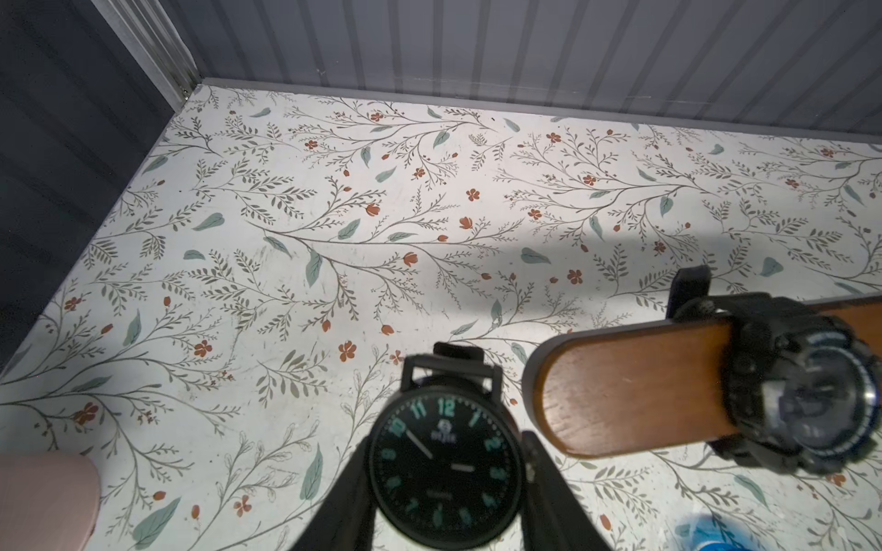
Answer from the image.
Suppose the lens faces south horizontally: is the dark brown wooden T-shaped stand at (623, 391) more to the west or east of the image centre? west
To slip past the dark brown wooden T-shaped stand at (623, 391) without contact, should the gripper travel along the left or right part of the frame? left
